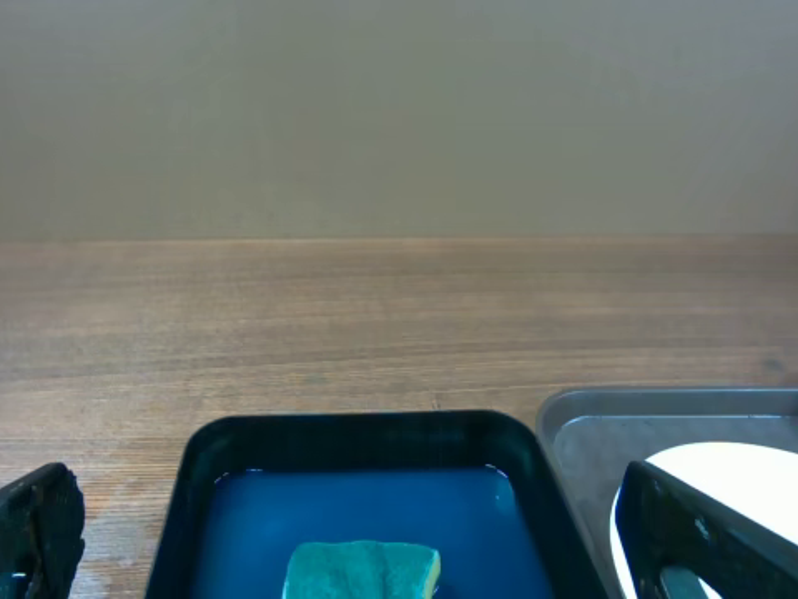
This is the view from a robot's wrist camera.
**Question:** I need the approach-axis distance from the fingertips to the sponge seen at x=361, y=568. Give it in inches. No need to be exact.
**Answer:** 3 inches in the pointing direction.

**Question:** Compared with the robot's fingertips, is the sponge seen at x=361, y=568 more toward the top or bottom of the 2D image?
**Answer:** The sponge seen at x=361, y=568 is nearer the bottom of the 2D image than the robot's fingertips.

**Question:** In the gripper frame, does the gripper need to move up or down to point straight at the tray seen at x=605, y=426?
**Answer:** Go down.

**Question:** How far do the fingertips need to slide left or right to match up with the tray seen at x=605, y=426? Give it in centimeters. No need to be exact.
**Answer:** My estimate is 17 centimeters right.

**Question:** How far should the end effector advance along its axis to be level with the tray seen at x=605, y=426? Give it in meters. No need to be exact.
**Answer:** It's 0.21 meters.

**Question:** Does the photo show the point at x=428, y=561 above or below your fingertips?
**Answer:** The point at x=428, y=561 appears below the fingertips in the photo.

